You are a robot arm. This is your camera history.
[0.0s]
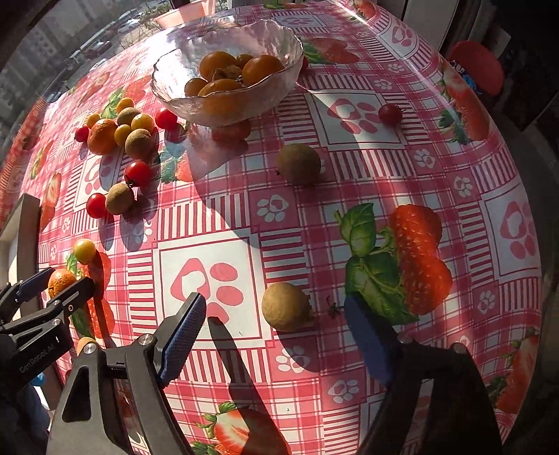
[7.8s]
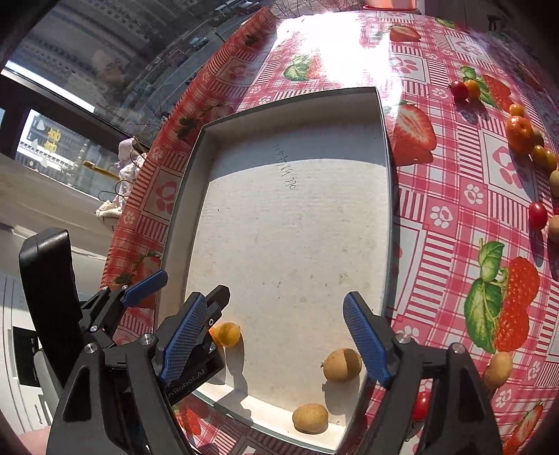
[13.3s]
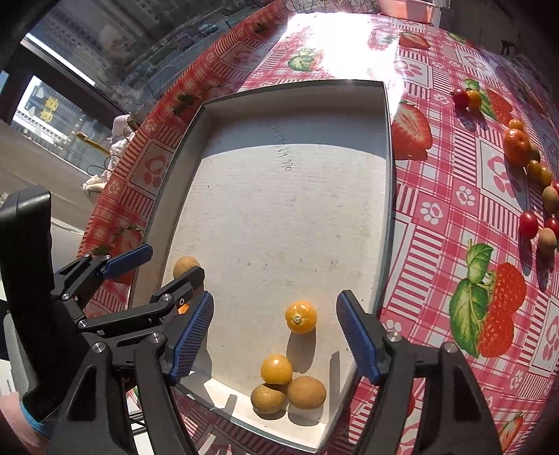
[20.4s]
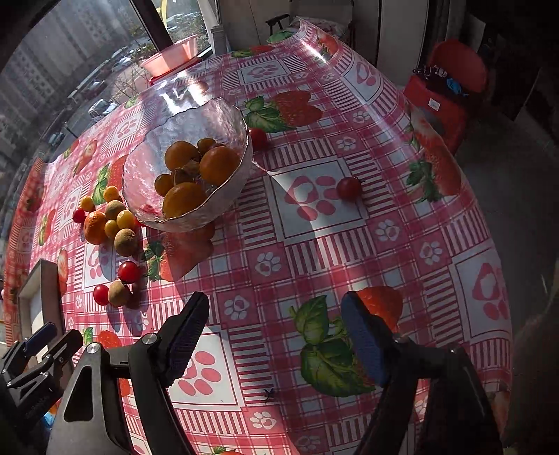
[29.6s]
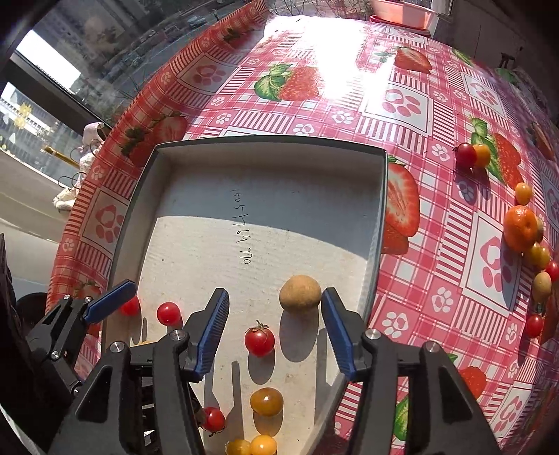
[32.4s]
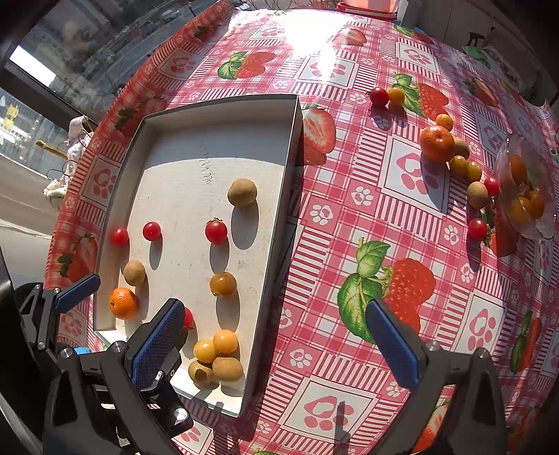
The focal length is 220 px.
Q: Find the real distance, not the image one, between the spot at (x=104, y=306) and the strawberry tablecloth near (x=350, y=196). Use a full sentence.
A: The spot at (x=104, y=306) and the strawberry tablecloth near (x=350, y=196) are 12.2 inches apart.
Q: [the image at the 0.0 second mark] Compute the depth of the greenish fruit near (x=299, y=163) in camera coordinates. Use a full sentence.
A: The camera's distance to the greenish fruit near (x=299, y=163) comes out to 4.7 inches.
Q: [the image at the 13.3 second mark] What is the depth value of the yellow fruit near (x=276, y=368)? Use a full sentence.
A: The z-distance from the camera to the yellow fruit near (x=276, y=368) is 5.0 inches.
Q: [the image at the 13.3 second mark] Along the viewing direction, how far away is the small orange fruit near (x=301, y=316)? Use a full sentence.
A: The depth of the small orange fruit near (x=301, y=316) is 5.1 inches.
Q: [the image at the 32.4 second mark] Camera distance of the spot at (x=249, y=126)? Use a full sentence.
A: The distance between the lens and the spot at (x=249, y=126) is 8.1 inches.
